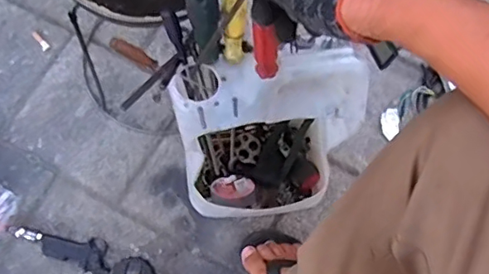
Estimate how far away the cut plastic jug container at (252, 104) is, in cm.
75.8
